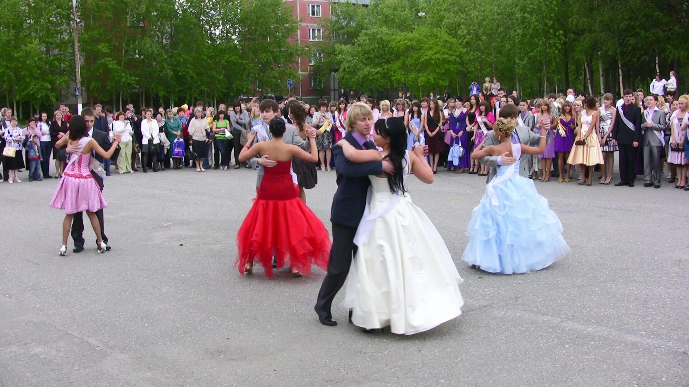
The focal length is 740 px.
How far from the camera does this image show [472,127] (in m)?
18.3

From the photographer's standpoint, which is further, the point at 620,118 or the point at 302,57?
the point at 302,57

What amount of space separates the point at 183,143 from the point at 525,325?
633 inches

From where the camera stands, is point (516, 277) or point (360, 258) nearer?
point (360, 258)

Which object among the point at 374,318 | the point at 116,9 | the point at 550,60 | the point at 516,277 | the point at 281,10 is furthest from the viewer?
the point at 281,10

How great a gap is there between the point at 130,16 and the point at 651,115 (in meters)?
54.1

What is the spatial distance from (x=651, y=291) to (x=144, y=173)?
50.4 ft

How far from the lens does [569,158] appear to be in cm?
1563

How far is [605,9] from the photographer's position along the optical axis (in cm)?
3875

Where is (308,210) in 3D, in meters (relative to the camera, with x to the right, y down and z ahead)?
(-0.39, 0.19, 8.09)

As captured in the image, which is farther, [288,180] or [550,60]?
[550,60]

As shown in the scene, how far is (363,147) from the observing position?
5.89m

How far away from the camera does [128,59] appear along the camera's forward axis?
62156mm

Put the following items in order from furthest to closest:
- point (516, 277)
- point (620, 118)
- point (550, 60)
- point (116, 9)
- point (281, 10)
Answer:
point (281, 10), point (116, 9), point (550, 60), point (620, 118), point (516, 277)

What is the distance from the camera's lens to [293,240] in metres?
7.73

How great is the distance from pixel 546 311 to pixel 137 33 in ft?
201

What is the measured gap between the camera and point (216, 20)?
6931 cm

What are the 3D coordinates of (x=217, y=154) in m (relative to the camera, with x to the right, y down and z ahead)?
(-3.57, -1.10, 20.89)

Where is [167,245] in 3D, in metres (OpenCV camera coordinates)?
(-2.34, 0.68, 9.82)

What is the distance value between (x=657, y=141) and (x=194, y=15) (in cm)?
5833

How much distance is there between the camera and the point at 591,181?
1555 cm

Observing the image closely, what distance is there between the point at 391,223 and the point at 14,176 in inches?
602

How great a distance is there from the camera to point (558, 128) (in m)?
16.1
